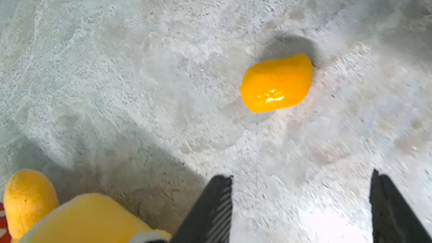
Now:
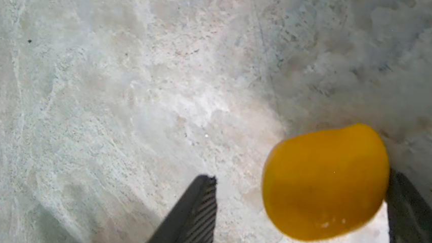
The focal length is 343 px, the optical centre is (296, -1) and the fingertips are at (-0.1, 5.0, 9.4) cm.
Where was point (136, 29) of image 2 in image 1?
out of view
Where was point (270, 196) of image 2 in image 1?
[243, 99]
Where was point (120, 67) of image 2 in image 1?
[143, 22]
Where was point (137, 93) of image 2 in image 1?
[153, 40]
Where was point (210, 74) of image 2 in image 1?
[214, 29]
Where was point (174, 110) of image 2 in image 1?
[180, 53]
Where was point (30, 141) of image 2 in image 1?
[32, 80]
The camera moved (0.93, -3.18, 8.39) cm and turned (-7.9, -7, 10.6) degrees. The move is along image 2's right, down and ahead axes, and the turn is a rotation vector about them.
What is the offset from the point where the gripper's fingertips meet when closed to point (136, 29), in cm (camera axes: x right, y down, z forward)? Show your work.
In image 1: out of view, so can't triangulate
Depth by eye ≈ 15.1 cm
Right of the camera = (x − centre x) × depth ÷ focal length = (136 − 296) × 15.1 ÷ 343 = -7.0 cm
Down from the camera = (y − centre y) × depth ÷ focal length = (29 − (-1)) × 15.1 ÷ 343 = 1.3 cm
Offset = (right, down, depth) − fingertips = (-7.0, 1.3, 15.1) − (-0.1, 5.0, 9.4) = (-6.9, -3.7, 5.7) cm
Between the fingers? no
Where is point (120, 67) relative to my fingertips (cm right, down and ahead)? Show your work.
In image 1: (143, 22)
Lens distortion: small
Corrected for the turn = (143, 22) rotated by (7.9, 7, -10.6) degrees = (193, -2)
Shift in x = 193 − 120 = 73 px
Pixels from centre = 193 − 296 = -103 px
Depth = (focal length × move right − pixels from centre × move ahead) ÷ shift = (343 × 0.93 − (-103) × 8.39) ÷ 73 = (318.99 − (-864.17)) ÷ 73 = 1183.16 ÷ 73 = 16.2 cm
Right of the camera ≈ -8.4 cm
Down from the camera ≈ 3.0 cm
Offset = (right, down, depth) − fingertips = (-8.4, 3.0, 16.2) − (-0.1, 5.0, 9.4) = (-8.3, -2.0, 6.8) cm
Between the fingers? no
